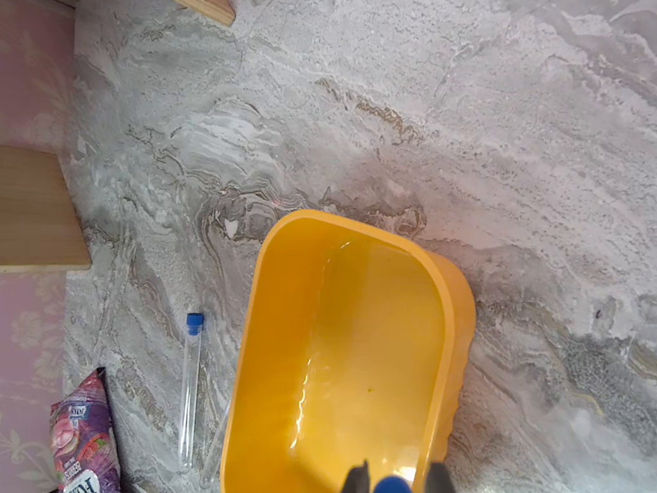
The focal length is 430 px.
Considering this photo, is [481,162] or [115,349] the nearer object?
[481,162]

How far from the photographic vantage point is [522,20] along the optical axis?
0.27 m

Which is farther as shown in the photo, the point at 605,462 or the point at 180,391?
the point at 180,391

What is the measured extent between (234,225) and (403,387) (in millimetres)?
233

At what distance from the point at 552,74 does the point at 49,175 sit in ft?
2.33

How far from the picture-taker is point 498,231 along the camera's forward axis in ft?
0.90

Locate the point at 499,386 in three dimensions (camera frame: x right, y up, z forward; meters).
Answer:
(0.115, -0.086, 0.273)

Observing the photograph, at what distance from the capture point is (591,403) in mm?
237

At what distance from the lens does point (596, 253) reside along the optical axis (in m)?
0.24

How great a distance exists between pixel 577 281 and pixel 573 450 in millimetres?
95

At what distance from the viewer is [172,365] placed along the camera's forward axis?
52.1 cm

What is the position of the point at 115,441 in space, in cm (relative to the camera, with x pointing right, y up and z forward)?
(-26.2, -22.9, 59.2)

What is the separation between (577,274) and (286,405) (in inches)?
9.89

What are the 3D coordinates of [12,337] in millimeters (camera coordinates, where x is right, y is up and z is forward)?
(-455, -125, 712)

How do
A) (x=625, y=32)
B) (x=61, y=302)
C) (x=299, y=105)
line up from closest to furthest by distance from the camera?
(x=625, y=32) < (x=299, y=105) < (x=61, y=302)

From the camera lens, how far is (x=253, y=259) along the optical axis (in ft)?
1.43

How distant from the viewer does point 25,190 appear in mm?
664

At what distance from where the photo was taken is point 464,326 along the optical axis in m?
0.25

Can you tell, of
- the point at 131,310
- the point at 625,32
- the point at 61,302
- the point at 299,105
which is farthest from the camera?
the point at 61,302

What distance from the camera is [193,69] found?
0.51m

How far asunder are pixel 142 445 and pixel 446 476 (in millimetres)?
560

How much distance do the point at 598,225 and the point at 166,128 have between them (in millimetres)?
476

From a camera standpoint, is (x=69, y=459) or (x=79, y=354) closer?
(x=69, y=459)
